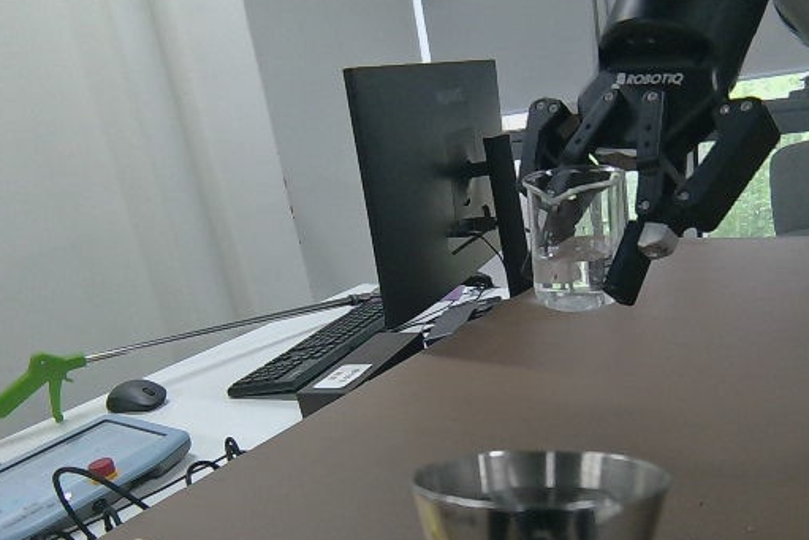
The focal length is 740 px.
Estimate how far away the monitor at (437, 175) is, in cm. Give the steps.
True size ≈ 31.3 cm
Edges: (418, 64), (456, 286)
Apparent size = √((456 − 418)² + (286 − 64)²) = 225 px
Depth = focal length × true size ÷ apparent size = 740 × 31.3 ÷ 225 = 102.9 cm
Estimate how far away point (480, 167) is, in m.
1.168
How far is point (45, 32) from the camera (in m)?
2.387
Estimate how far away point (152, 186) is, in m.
2.582
